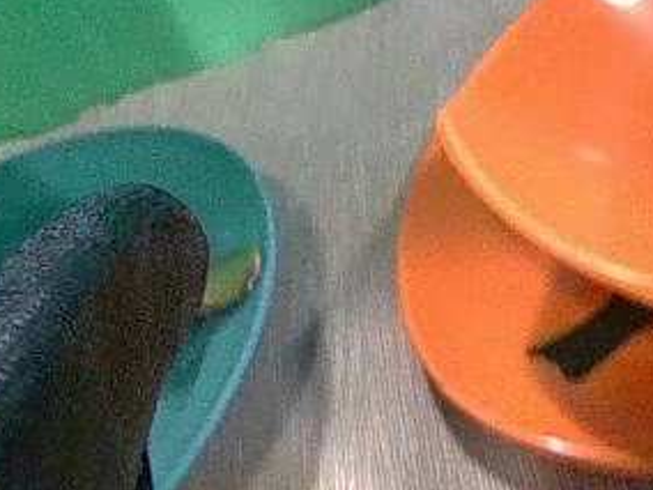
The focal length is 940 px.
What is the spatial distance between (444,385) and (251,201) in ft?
0.319

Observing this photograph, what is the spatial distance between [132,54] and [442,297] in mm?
264

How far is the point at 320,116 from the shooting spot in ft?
1.230

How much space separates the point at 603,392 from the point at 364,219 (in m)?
0.116

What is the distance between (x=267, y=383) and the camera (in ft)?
0.896

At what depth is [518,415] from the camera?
221 mm

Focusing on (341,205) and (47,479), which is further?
(341,205)

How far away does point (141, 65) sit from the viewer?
1.521ft

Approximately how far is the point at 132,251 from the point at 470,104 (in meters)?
0.168

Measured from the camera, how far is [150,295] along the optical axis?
93 mm

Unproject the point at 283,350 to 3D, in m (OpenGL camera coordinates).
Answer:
(-0.012, -0.031, -0.281)

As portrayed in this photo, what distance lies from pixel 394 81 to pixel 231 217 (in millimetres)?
103

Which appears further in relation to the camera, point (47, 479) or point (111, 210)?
point (111, 210)

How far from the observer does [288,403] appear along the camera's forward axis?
0.872 ft

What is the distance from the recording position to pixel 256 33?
45.3 centimetres

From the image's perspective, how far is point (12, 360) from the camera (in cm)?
7.0

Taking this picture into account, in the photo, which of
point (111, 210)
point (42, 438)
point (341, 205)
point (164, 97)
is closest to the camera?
point (42, 438)

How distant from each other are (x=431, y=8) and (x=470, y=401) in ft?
0.737

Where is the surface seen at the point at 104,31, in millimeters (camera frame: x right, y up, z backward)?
(-106, 103, -452)

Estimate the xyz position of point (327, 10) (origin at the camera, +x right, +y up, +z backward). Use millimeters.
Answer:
(1, 113, -445)

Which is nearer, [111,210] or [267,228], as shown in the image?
[111,210]

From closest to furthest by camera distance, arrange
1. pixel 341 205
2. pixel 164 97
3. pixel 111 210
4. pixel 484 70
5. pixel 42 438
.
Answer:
pixel 42 438, pixel 111 210, pixel 484 70, pixel 341 205, pixel 164 97

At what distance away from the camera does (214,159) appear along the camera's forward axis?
32.7cm
